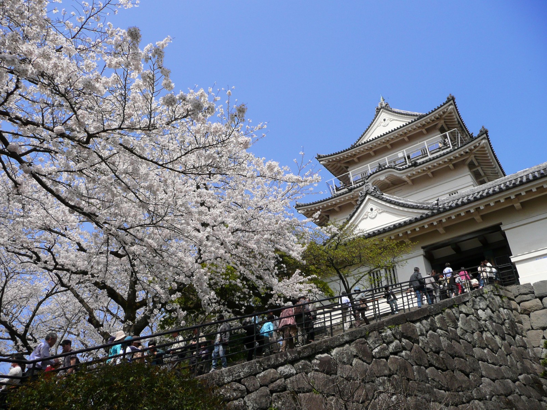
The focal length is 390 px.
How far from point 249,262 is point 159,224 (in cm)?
344

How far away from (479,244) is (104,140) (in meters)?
15.7

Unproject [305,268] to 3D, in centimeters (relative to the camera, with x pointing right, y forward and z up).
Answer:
(118, 1412, -233)

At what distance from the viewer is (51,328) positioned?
16.6 metres

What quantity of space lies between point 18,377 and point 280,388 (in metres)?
4.01

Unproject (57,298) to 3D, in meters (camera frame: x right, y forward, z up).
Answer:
(-9.17, 16.42, -3.98)

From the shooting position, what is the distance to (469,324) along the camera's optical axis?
10.3 metres

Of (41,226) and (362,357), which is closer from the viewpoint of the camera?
(362,357)

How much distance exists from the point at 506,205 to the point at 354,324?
7064 millimetres

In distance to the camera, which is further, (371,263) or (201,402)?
(371,263)

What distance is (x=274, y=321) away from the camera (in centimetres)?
838

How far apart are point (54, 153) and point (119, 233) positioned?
201cm

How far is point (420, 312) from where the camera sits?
30.6 feet

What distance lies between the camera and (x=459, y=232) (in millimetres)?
14500

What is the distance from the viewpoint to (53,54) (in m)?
6.00

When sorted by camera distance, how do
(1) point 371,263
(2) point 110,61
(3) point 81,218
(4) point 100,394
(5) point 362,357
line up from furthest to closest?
(1) point 371,263, (3) point 81,218, (5) point 362,357, (2) point 110,61, (4) point 100,394

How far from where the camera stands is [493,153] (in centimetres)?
2061

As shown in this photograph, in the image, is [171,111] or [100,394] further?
[171,111]

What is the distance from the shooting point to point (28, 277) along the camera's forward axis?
14680 millimetres

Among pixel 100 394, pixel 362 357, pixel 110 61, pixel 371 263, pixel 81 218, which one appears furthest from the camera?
pixel 371 263

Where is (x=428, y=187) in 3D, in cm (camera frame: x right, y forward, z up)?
(846, 2105, 94)

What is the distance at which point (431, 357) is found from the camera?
8789 mm

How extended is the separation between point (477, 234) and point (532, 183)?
2.72 m
